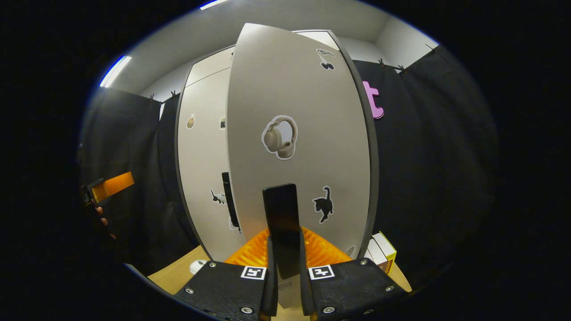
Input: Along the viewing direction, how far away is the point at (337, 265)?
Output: About 6.1 centimetres.
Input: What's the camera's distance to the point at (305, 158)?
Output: Roughly 14.8 centimetres.
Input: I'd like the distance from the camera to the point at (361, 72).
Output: About 57.7 centimetres.
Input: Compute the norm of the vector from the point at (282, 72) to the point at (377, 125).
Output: Around 70.0 centimetres, point to point.
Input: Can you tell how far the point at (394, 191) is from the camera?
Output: 60.3 centimetres.
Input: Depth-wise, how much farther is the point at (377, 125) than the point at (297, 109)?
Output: Estimated 48.0 centimetres.
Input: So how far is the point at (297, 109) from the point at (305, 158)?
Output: approx 6.1 centimetres
